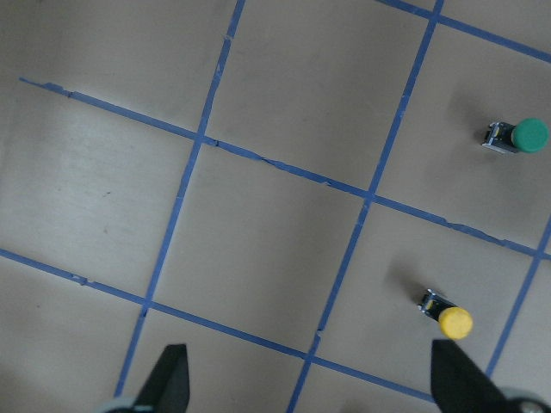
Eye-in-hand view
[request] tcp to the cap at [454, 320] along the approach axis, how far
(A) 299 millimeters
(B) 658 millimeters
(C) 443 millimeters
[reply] A
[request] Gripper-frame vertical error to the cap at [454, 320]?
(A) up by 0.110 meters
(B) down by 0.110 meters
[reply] B
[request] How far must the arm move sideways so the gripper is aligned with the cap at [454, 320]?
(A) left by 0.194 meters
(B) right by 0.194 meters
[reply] B
